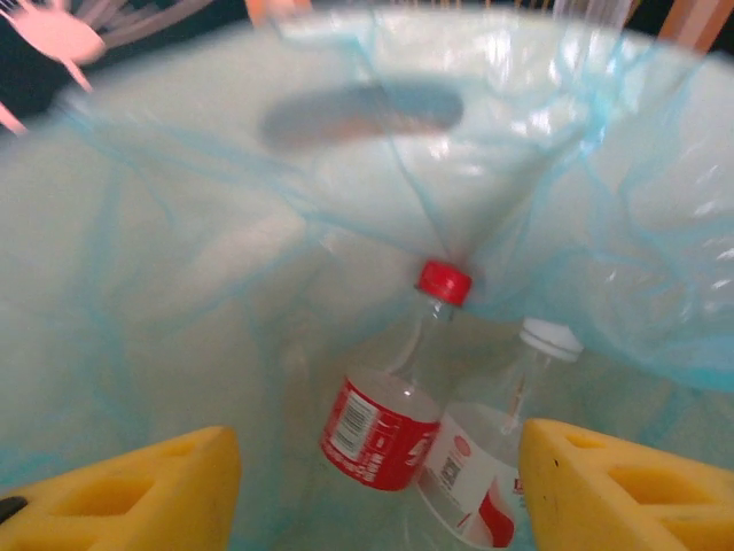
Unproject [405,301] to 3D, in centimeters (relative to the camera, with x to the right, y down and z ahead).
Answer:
(2.1, 1.2, 25.0)

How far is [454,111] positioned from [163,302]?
5.41 inches

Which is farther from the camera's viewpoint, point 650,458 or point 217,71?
point 217,71

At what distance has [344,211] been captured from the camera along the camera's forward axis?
22.1cm

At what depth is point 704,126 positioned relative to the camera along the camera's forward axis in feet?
0.449

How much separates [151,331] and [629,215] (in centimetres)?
18.1

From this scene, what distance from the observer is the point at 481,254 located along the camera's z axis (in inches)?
8.96

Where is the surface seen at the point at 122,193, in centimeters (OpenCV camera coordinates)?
(-7.8, -2.8, 14.4)

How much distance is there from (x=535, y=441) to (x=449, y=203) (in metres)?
0.149

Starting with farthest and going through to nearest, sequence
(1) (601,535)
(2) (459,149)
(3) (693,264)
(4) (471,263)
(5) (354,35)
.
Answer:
(4) (471,263), (2) (459,149), (5) (354,35), (3) (693,264), (1) (601,535)

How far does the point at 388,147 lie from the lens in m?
0.201

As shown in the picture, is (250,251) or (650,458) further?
(250,251)

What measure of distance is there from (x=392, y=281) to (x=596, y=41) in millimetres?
140

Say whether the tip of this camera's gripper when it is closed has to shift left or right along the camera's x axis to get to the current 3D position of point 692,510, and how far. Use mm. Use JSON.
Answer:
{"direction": "right", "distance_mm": 40}

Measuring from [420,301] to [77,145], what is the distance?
17.4 cm

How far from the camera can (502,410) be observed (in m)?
0.200

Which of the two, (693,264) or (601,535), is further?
(693,264)

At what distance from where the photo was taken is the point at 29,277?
121mm

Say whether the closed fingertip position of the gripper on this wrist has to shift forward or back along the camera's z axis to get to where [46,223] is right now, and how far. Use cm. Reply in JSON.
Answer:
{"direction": "forward", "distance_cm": 3.2}

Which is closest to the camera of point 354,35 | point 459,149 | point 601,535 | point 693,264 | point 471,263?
point 601,535

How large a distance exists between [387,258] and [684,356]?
0.138 metres

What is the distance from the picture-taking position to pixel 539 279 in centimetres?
20.2

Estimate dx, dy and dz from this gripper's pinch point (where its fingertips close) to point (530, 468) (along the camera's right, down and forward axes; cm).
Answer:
(3.0, 0.2, -0.6)

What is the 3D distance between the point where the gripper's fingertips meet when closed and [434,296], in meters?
0.156

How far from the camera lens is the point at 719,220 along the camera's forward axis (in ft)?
0.445

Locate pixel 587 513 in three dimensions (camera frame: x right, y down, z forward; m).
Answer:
(0.032, 0.034, 0.065)

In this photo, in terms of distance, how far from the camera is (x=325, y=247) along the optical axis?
0.757 feet
